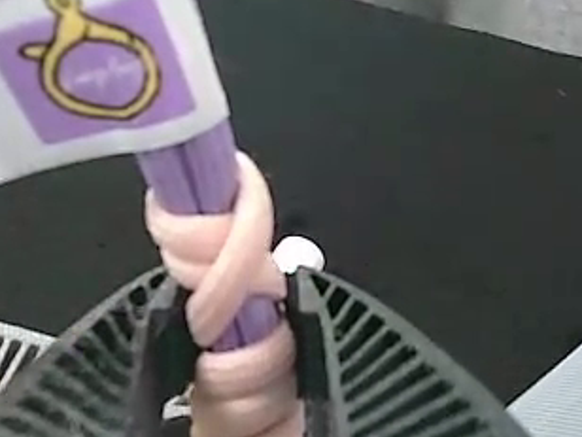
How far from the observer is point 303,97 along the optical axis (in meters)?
0.413

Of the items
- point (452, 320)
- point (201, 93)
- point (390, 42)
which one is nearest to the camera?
point (201, 93)

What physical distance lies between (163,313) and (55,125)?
0.103 feet

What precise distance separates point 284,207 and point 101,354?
0.254 metres

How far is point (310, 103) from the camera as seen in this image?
409 mm

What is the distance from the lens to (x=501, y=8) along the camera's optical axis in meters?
0.541

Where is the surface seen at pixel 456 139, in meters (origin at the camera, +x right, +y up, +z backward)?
(0.075, 0.036, -0.387)

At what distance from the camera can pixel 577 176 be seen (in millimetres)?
365

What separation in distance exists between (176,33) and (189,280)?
36 millimetres

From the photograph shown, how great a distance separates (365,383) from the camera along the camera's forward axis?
0.341ft

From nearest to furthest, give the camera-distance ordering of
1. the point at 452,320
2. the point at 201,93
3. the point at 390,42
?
the point at 201,93, the point at 452,320, the point at 390,42

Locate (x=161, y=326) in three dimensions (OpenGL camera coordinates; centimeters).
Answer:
(-1.7, -1.4, -11.5)

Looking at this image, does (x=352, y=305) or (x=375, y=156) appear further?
(x=375, y=156)

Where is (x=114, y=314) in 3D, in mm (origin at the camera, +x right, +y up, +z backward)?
(-23, -12, -114)

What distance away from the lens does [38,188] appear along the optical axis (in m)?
0.371

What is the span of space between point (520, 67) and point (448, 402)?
1.159 feet

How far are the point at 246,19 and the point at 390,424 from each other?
391 millimetres

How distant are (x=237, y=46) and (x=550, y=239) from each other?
195 mm

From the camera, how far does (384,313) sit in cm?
11.5

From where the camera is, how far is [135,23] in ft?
0.300

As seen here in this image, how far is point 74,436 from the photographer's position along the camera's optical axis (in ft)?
0.310

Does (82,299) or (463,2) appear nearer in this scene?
(82,299)

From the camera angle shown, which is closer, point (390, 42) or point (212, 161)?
point (212, 161)
